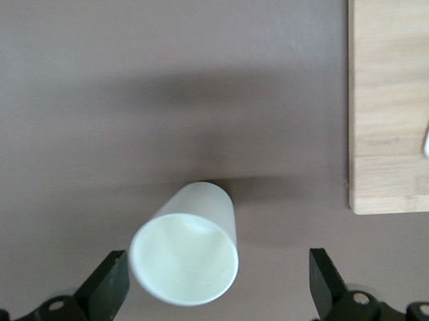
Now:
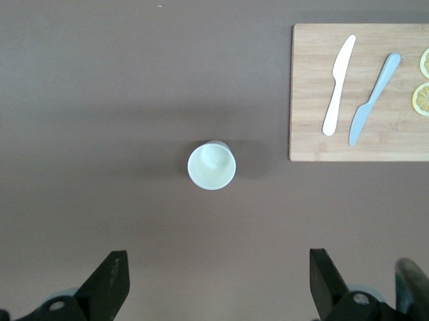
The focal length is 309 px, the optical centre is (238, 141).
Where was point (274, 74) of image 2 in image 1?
[312, 36]
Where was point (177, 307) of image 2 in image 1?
out of view
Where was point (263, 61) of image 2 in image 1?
[284, 10]
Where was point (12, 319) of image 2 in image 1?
on the gripper
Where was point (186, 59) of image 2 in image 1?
[123, 22]
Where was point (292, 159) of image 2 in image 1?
[358, 211]
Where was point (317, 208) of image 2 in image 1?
[408, 294]
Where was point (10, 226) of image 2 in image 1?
out of view
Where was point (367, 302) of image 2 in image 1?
on the gripper
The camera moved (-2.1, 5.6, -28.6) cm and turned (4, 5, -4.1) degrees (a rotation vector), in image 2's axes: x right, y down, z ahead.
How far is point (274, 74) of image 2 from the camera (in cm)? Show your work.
Same point in image 1: (312, 36)
Lens distortion: small
With the camera's turn undone = (312, 36) rotated by (-4, -5, 4.1) degrees = (289, 65)
Parallax in x = 289 - 274 = 15 px
Pixels from centre = 289 - 238 = 51 px
Depth = (focal length * move right - pixels from centre * move ahead) / parallax = (309 * (-2.1) - 51 * (-28.6)) / 15 = (-648.9 - (-1458.6)) / 15 = 809.7 / 15 = 54.0 cm
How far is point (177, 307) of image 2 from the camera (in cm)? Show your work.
Same point in image 1: out of view, so can't triangulate
Estimated depth ≈ 63.2 cm
